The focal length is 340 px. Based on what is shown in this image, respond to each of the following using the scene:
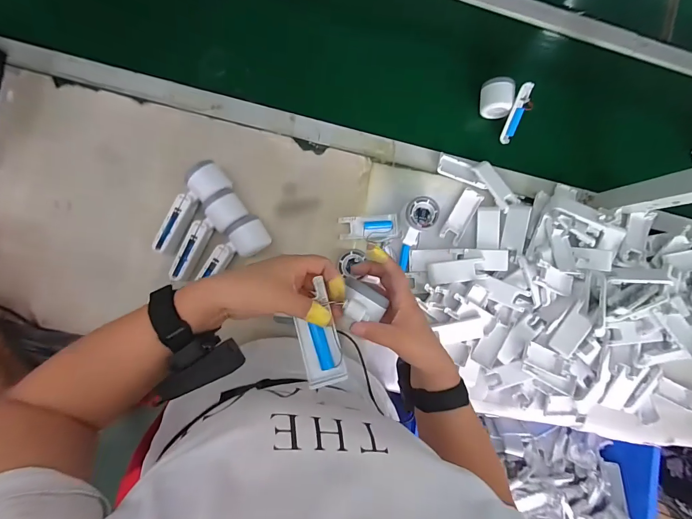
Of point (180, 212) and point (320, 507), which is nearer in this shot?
point (320, 507)

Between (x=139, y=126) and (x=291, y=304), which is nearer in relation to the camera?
(x=291, y=304)

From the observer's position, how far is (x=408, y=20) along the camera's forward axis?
59.2 centimetres

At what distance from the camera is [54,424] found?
29.2cm

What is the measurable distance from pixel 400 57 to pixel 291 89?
0.203 metres

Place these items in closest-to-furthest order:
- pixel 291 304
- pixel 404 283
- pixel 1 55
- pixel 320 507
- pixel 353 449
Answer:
1. pixel 320 507
2. pixel 353 449
3. pixel 291 304
4. pixel 404 283
5. pixel 1 55

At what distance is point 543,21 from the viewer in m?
0.661

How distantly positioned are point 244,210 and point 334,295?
29.2 centimetres

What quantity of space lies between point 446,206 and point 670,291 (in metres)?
0.403

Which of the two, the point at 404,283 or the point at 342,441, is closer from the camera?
the point at 342,441

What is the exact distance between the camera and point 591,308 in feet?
1.954

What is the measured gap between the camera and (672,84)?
0.724m

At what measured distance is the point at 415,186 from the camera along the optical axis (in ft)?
2.054

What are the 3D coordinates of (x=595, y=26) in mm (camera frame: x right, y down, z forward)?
(482, -451, 663)

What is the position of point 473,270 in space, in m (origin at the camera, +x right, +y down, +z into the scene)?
(0.224, 0.019, 0.604)

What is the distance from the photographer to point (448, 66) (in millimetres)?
609

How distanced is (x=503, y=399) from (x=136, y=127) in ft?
2.605

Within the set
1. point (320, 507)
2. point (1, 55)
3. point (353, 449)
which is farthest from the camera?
point (1, 55)

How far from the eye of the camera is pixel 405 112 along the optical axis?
0.648m

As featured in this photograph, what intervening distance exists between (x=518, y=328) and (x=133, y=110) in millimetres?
752

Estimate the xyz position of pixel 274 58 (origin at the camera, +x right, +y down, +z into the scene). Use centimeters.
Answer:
(-12.5, -35.1, 59.6)

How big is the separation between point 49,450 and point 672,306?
2.754ft

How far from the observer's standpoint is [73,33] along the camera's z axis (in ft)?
1.822
